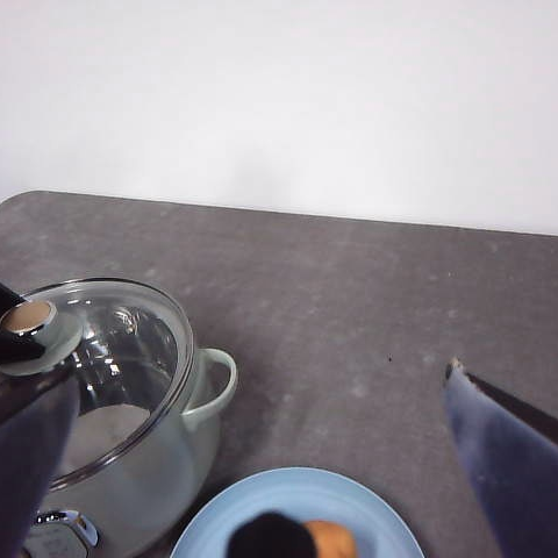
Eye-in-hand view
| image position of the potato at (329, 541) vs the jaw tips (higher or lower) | Lower. |
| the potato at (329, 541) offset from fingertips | Right 4.8 cm, down 24.1 cm and forward 16.8 cm. |
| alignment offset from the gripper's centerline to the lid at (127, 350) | Left 13.4 cm and down 18.5 cm. |
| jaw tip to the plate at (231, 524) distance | 36.1 cm. |
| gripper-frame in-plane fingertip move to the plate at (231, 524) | Left 2.5 cm and down 28.3 cm. |
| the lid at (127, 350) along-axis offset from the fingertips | 34.5 cm. |
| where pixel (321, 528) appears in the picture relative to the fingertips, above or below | Below. |
